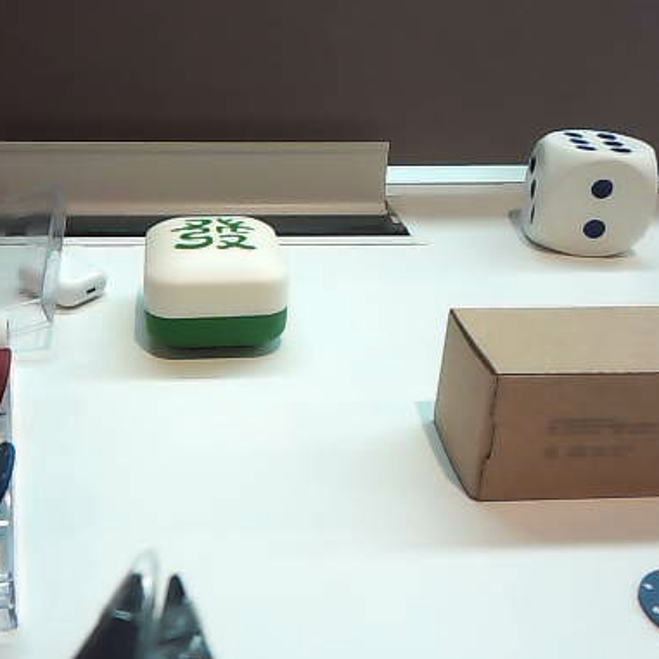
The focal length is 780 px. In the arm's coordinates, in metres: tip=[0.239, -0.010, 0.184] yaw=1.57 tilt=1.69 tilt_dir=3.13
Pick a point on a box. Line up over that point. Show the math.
Box: at (561, 402)
Spot straight below the gripper: below the picture
Gap right in the picture ≈ 0.150 m
Gap up in the picture ≈ 0.224 m
Picture right, in the arm's axes = (cos(yaw), sin(yaw)) = (cos(1.57), sin(1.57)) = (0.001, 1.000)
Picture up, in the arm's axes = (-sin(yaw), cos(yaw)) = (-1.000, 0.001)
Move = gap right × picture right + gap up × picture up = 0.150 × (0.001, 1.000) + 0.224 × (-1.000, 0.001) = (-0.224, 0.150) m
Goal = tip + move = (0.239, -0.010) + (-0.224, 0.150) = (0.015, 0.140) m
Length of the move = √((-0.224)² + 0.150²) = 0.270 m
Lined up before moving (within 0.02 m)? 0.270 ≥ 0.02, so no
